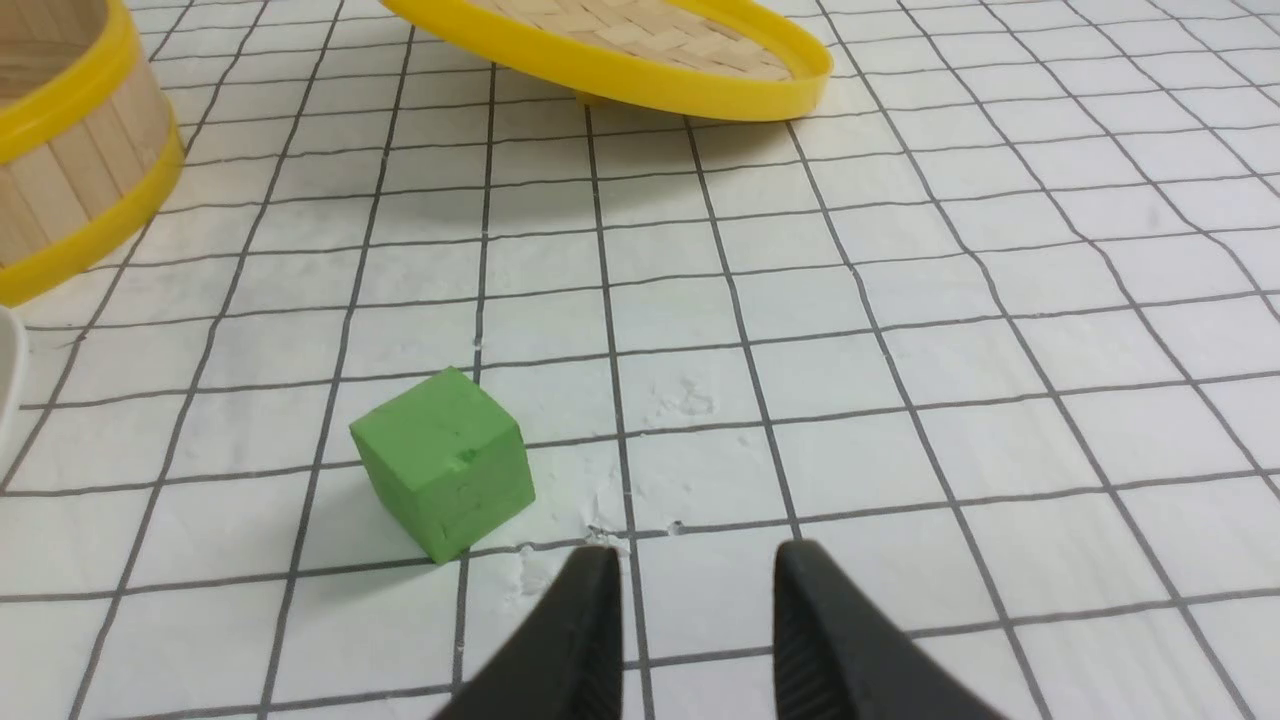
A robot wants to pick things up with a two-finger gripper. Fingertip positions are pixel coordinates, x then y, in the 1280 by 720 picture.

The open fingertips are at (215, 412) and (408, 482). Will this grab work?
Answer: No

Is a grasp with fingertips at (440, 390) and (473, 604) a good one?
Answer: Yes

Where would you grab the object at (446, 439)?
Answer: [[364, 542], [529, 433]]

